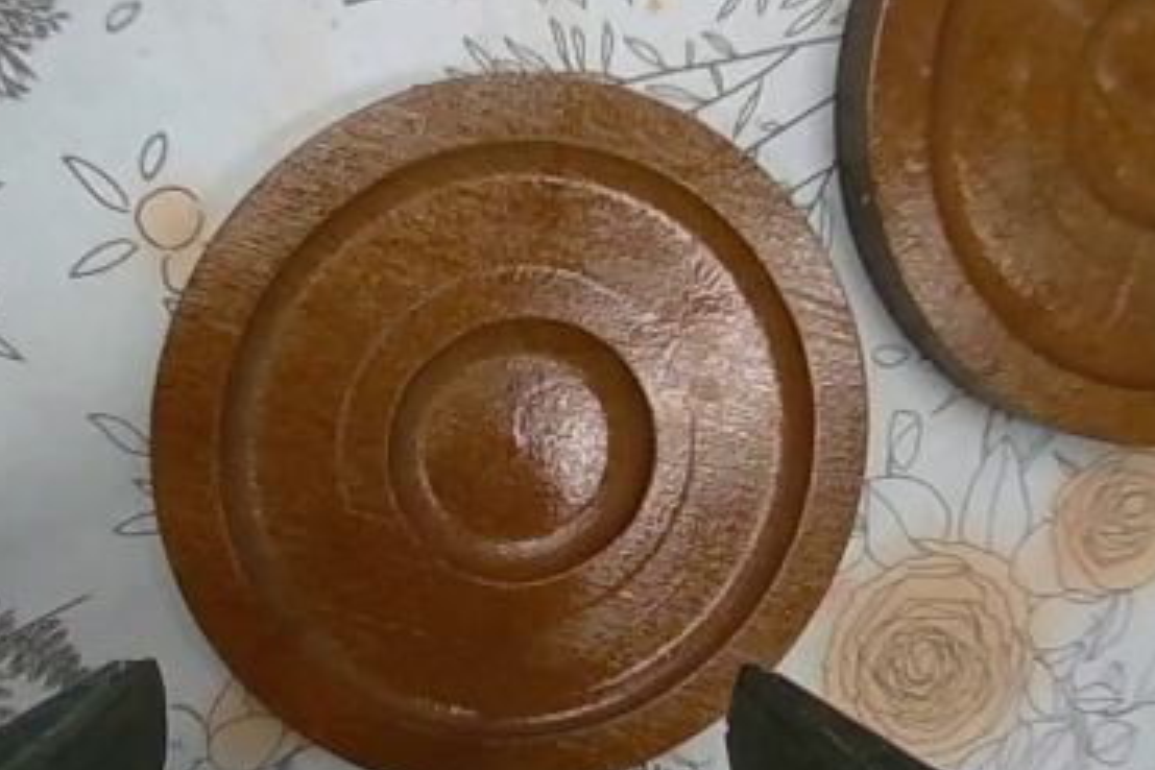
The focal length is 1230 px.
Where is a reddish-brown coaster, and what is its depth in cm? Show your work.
Location: (505, 455)
Opposite edges: (154, 433), (862, 433)
Apparent size = 862 − 154 = 708 px
Actual size ≈ 10.8 cm
Distance = focal length × actual size / apparent size = 1230 × 10.8 / 708 = 18.8 cm
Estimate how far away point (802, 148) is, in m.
0.190
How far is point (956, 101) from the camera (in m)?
0.183
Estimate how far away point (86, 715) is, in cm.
12.2
